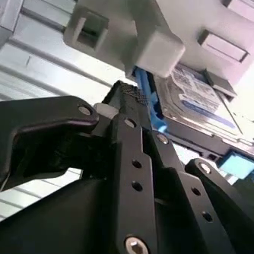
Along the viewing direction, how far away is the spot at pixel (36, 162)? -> Around 0.102 m.
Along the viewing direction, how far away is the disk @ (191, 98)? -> Around 0.287 m.
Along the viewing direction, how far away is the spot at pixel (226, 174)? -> Around 0.478 m.
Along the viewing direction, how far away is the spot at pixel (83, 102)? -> Around 0.117 m.
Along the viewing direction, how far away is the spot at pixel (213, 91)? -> Around 0.336 m.
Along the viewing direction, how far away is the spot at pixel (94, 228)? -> Around 0.074 m.
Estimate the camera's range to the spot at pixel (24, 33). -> Around 0.345 m.
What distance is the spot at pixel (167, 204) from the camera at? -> Around 0.094 m.
